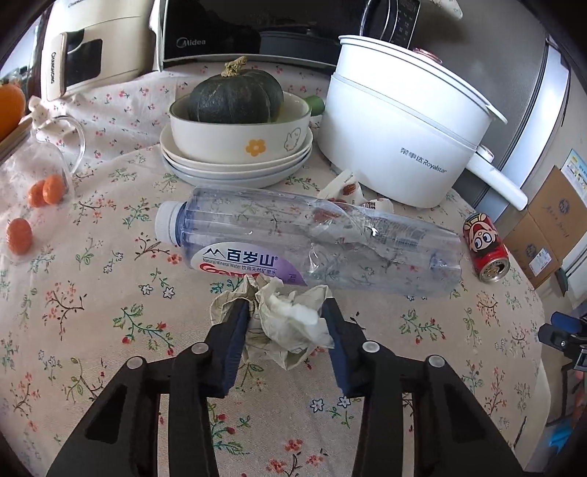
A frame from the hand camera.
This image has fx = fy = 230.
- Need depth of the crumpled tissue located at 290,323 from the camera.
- About 3.8 in.
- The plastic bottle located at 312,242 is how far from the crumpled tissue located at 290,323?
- About 2.0 in.
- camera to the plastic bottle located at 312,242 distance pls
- About 5.1 in.
